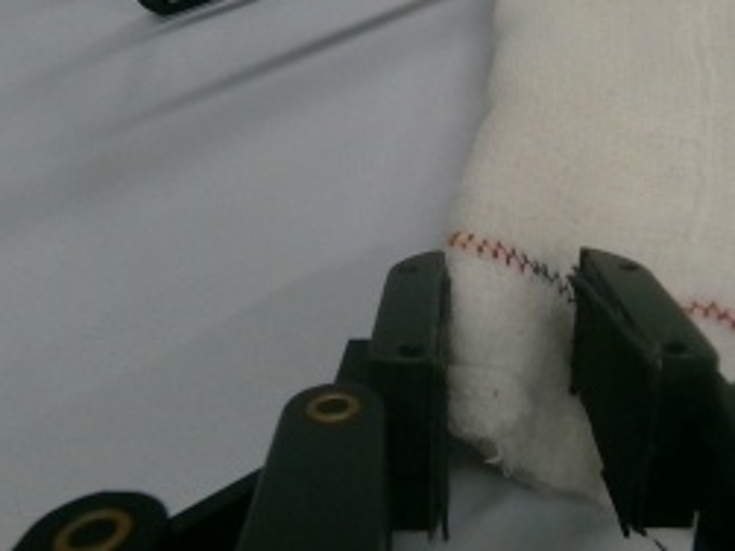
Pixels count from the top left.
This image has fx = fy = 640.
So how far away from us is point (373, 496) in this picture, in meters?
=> 0.056 m
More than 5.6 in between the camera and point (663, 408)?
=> no
